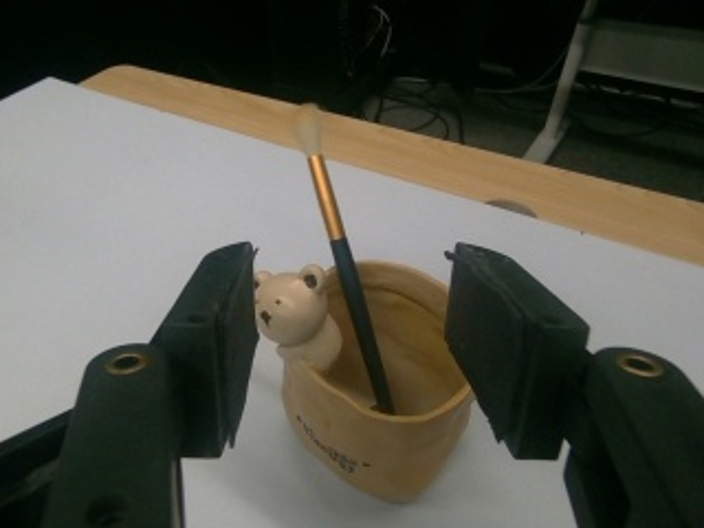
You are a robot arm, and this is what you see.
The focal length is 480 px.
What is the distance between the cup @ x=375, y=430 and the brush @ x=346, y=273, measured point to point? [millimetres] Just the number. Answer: 64
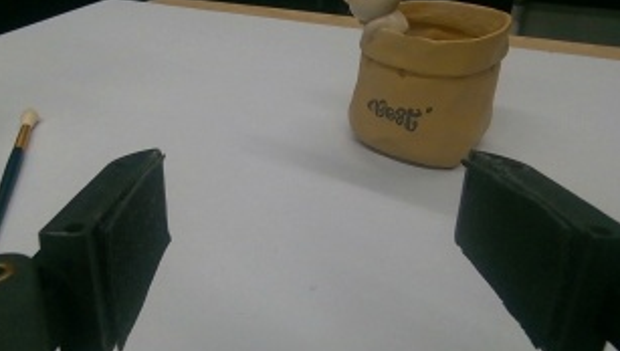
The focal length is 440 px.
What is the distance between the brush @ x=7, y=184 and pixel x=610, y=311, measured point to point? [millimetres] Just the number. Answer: 300
